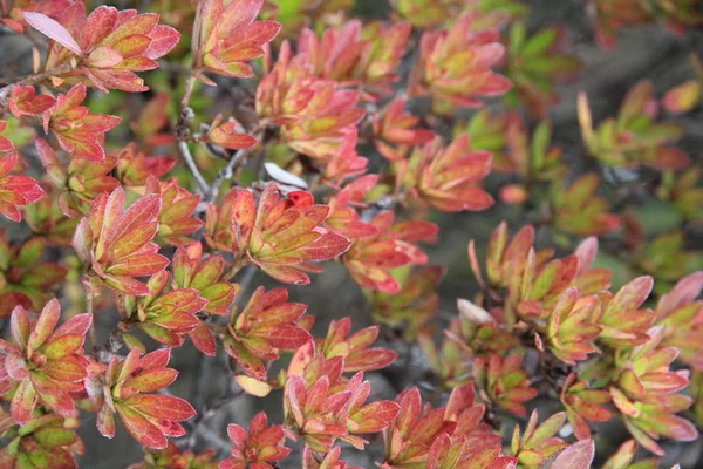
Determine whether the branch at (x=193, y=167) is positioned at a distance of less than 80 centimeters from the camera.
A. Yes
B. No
A. Yes
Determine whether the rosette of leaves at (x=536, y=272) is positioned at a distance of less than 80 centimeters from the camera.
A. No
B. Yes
B. Yes
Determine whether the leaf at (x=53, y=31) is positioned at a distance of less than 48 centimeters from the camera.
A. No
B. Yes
B. Yes
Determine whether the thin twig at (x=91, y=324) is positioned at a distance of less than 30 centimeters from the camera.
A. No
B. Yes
A. No
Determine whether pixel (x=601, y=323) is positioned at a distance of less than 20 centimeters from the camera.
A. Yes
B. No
B. No
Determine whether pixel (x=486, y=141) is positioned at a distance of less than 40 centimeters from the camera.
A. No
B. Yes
A. No
